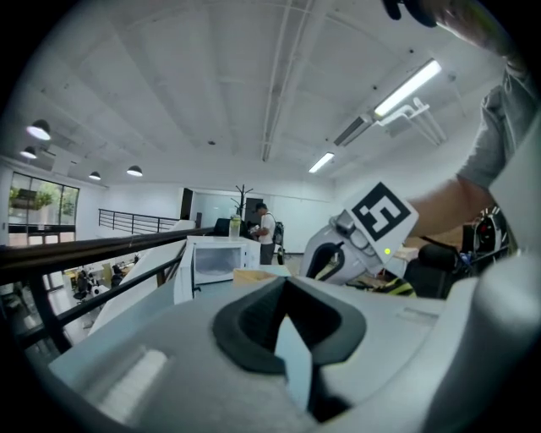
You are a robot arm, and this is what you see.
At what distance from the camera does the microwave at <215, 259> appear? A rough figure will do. ~33 in
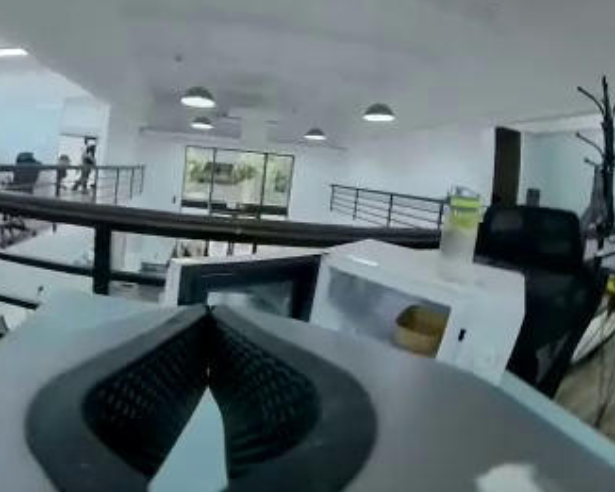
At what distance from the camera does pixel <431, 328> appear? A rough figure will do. ~32 in
